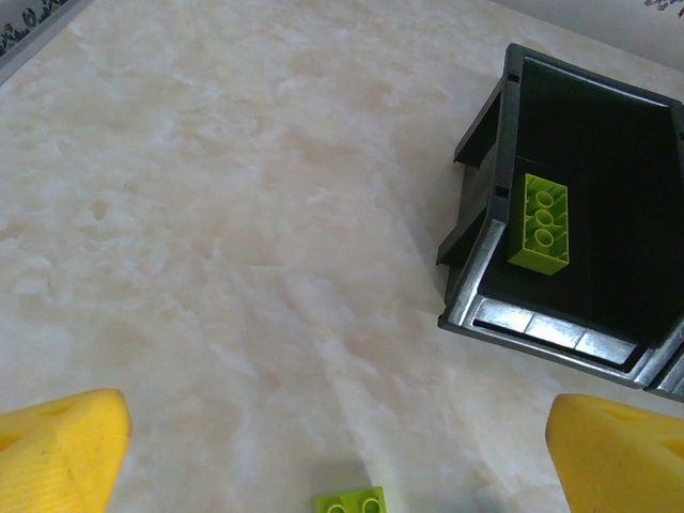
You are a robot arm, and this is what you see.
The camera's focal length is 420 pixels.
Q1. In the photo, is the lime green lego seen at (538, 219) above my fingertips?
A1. Yes.

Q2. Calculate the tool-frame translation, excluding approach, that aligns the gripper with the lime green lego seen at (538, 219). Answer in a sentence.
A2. Move 13.5 cm right and 2.8 cm down.

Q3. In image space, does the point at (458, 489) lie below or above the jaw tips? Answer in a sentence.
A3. The point at (458, 489) appears below the jaw tips in the shot.

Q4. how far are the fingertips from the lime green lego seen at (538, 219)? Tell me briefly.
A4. 24.2 cm.

